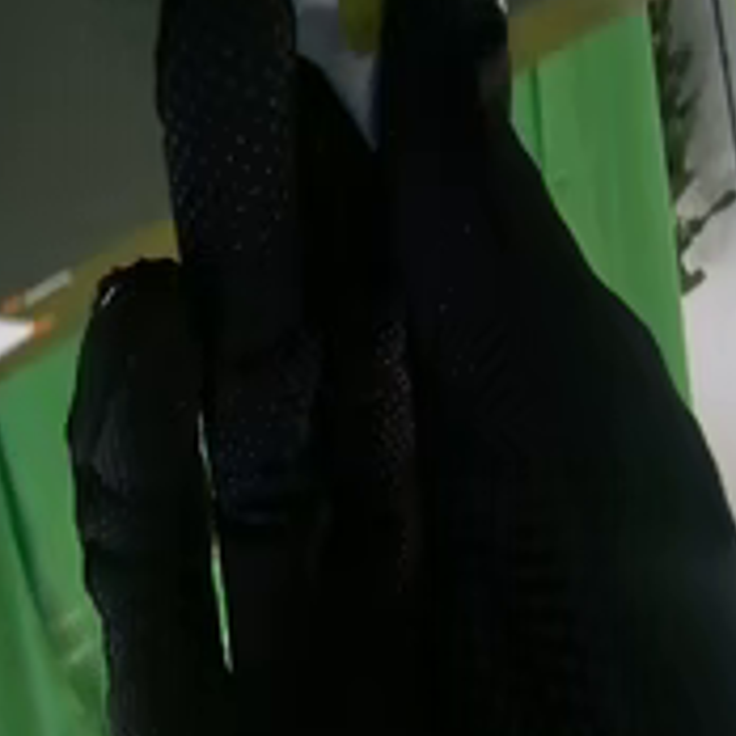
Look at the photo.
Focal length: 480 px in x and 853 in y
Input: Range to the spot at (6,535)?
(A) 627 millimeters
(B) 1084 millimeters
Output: (B)
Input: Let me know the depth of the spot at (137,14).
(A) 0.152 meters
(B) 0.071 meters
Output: (A)
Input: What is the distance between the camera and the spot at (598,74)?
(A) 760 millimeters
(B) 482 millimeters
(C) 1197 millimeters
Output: (C)
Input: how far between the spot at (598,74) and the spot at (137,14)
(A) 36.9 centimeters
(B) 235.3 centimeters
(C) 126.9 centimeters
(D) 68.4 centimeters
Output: (C)
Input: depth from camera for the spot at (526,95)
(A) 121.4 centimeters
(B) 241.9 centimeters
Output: (A)
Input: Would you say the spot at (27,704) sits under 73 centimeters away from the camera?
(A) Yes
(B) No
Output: (B)
